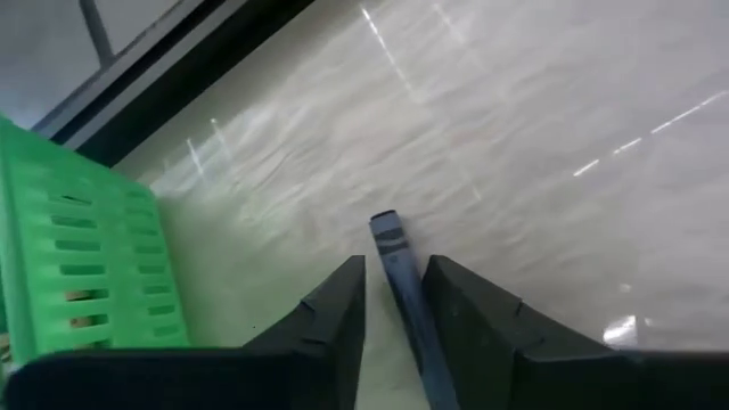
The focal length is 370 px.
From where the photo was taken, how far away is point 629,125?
8.4 cm

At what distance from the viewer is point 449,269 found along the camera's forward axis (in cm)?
9.5

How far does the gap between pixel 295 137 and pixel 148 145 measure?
6.3 centimetres

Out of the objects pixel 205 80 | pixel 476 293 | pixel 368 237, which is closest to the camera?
pixel 476 293

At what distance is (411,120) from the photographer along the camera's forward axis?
102 mm

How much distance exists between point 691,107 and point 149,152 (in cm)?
16.2

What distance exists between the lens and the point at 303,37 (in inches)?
4.57

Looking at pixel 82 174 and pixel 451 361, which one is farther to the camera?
pixel 82 174

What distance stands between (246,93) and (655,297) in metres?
0.126

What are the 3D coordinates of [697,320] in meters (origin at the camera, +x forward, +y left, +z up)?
(0.079, -0.071, -0.024)

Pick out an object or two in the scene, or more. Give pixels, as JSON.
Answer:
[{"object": "grey-blue crayon", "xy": [387, 232]}, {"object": "green bin", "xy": [79, 262]}]

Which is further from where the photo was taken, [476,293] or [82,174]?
[82,174]

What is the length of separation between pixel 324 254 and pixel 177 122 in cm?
7.4

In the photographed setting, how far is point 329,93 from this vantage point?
11.2cm

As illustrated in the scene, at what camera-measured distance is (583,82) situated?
0.088 metres

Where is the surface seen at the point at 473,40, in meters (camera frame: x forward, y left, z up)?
(0.097, -0.028, 0.044)

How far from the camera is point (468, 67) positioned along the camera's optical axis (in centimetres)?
9.7

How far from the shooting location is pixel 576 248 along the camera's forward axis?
8.7 centimetres
